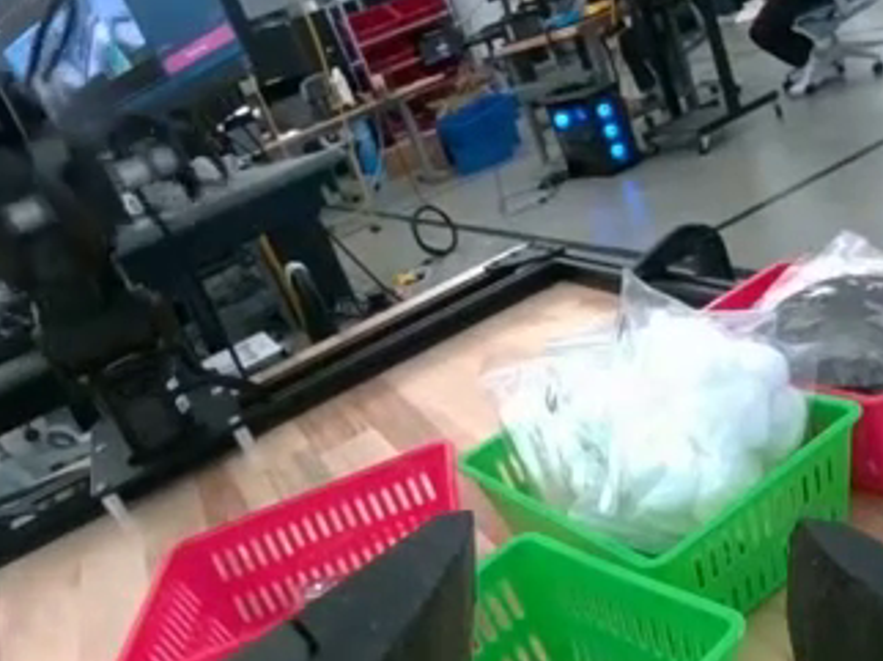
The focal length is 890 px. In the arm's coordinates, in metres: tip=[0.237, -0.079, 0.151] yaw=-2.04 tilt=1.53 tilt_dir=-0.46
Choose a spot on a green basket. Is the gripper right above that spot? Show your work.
Green basket: at (725, 563)
Spot straight below the gripper: below the picture
Error right in the picture: about 0.011 m
Error up in the picture: about 0.176 m
Picture right, in the arm's axes = (cos(yaw), sin(yaw)) = (cos(-2.04), sin(-2.04)) = (-0.452, -0.892)
Picture up, in the arm's axes = (-sin(yaw), cos(yaw)) = (0.892, -0.452)
Move = error right * picture right + error up * picture up = 0.011 * (-0.452, -0.892) + 0.176 * (0.892, -0.452) = (0.152, -0.089) m
New position = tip + move = (0.237, -0.079) + (0.152, -0.089) = (0.389, -0.168) m
Length of the move = sqrt(0.152^2 + (-0.089)^2) = 0.176 m
Lined up (within 0.02 m)? 0.176 >= 0.02, so no
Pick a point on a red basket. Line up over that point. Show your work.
Red basket: at (237, 571)
Spot straight below the gripper: below the picture
Error right in the picture: about -0.222 m
Error up in the picture: about 0.283 m
Picture right, in the arm's axes = (cos(yaw), sin(yaw)) = (cos(-2.04), sin(-2.04)) = (-0.452, -0.892)
Picture up, in the arm's axes = (-sin(yaw), cos(yaw)) = (0.892, -0.452)
Move = error right * picture right + error up * picture up = -0.222 * (-0.452, -0.892) + 0.283 * (0.892, -0.452) = (0.353, 0.070) m
New position = tip + move = (0.237, -0.079) + (0.353, 0.070) = (0.590, -0.009) m
Length of the move = sqrt(0.353^2 + 0.070^2) = 0.360 m
Lined up already (within 0.02 m)? 0.360 >= 0.02, so no
